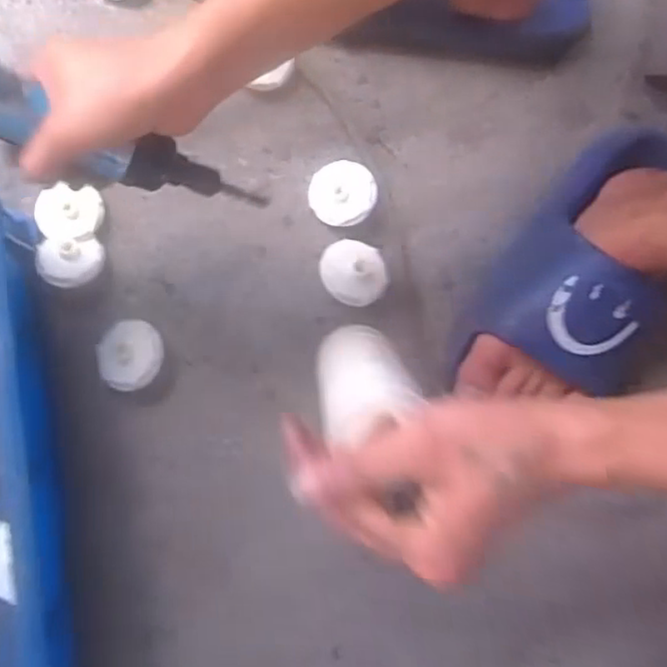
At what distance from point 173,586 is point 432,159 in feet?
1.347

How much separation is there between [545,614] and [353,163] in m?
0.374

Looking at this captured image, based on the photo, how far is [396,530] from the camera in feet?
1.160

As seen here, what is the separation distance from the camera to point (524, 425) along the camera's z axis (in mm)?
361

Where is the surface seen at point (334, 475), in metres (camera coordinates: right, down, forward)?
(-0.004, 0.063, 0.353)

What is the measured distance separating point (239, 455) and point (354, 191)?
0.235 metres

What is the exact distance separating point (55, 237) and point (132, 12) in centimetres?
22.1

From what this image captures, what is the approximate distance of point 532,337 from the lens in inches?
22.16

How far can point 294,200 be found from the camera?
578 mm

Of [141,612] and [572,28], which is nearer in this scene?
[141,612]

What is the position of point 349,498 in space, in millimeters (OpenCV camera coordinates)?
(2, 72, 355)

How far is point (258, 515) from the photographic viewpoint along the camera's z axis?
584 mm

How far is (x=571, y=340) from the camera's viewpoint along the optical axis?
0.562 m

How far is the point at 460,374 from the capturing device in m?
0.595

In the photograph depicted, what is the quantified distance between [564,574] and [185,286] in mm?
367

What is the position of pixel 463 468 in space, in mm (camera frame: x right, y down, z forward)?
(54, 55, 350)

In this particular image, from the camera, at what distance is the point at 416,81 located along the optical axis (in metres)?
0.604

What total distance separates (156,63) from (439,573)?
0.272 m

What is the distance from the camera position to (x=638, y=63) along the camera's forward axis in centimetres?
64.1

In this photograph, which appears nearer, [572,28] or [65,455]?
[65,455]
